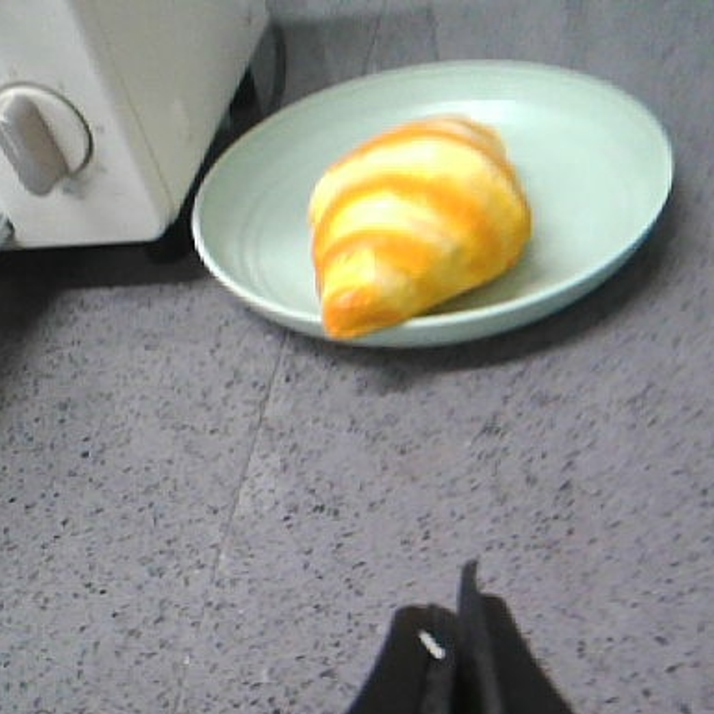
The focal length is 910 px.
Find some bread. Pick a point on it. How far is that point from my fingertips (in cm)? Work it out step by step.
Where the fingertips would meet: pixel (459, 674), depth ≈ 11.7 cm
Bread: pixel (418, 214), depth ≈ 30.7 cm
Ahead = object depth − fingertip depth = 30.7 − 11.7 = 19.0 cm
Right of the fingertips ≈ -0.9 cm
Down from the fingertips ≈ -10.2 cm
Distance = √(ahead² + right² + down²) = √(19.0² + (-0.9)² + (-10.2)²) = 21.6 cm
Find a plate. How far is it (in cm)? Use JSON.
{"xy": [586, 149], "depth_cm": 40.3}
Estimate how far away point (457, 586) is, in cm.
26.8
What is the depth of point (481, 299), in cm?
34.6
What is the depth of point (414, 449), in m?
0.308
